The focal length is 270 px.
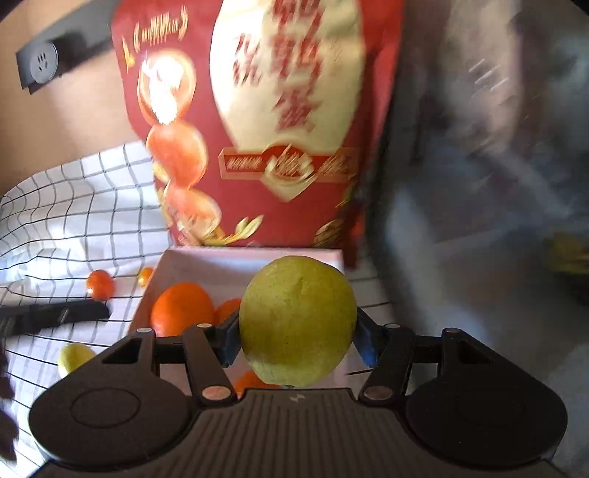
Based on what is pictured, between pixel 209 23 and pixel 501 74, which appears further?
pixel 209 23

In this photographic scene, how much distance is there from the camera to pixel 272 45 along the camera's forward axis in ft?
0.55

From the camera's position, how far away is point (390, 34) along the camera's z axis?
0.520 feet

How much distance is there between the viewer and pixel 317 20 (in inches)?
6.03

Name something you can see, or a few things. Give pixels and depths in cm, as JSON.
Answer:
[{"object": "large orange", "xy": [182, 307], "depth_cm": 23.9}, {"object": "yellow-green lemon", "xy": [298, 320], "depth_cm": 10.4}, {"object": "box", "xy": [206, 257], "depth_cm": 29.3}]

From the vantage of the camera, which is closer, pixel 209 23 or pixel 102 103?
pixel 209 23

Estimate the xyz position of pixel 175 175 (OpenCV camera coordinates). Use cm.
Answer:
(-12.6, -7.5, 25.9)

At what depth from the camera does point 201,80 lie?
0.616 feet

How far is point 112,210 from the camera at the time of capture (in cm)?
36.0

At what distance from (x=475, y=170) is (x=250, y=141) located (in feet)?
0.69

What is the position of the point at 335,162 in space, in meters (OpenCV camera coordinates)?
(0.033, -0.072, 0.224)

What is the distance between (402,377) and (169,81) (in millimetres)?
265

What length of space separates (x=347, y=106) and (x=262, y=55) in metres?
0.08

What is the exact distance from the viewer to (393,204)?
283 mm

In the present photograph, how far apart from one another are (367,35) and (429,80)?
0.10 metres

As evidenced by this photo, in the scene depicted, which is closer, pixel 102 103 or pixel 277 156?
pixel 277 156

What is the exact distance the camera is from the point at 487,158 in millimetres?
188

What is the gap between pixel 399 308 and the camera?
0.911 ft
